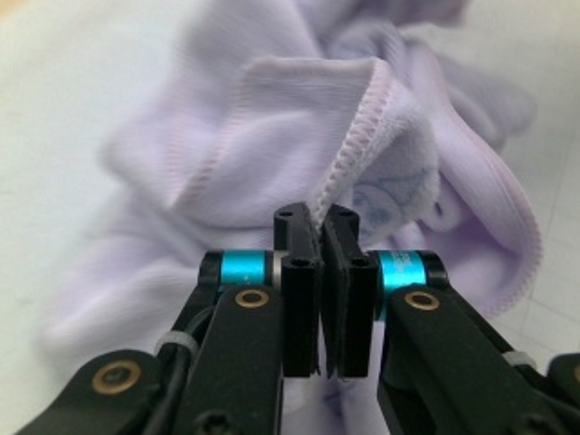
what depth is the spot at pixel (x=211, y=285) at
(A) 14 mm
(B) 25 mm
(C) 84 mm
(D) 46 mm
C
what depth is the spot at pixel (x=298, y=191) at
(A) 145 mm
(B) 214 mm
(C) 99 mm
A
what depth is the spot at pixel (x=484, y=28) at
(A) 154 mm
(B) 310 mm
B
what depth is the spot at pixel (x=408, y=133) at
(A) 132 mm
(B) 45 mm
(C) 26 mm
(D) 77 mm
A
